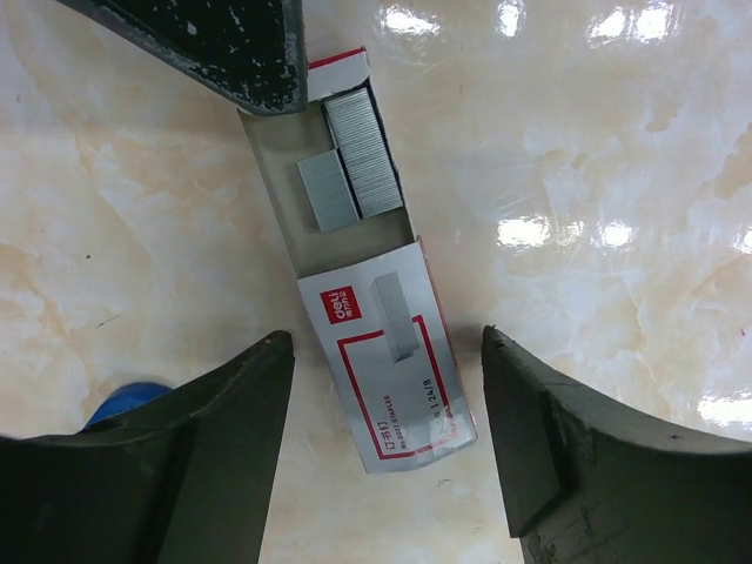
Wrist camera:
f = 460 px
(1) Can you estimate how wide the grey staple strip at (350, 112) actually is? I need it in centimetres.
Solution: 1.2 centimetres
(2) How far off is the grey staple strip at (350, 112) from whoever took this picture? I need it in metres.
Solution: 0.125 metres
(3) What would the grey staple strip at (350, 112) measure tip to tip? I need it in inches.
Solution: 1.3 inches
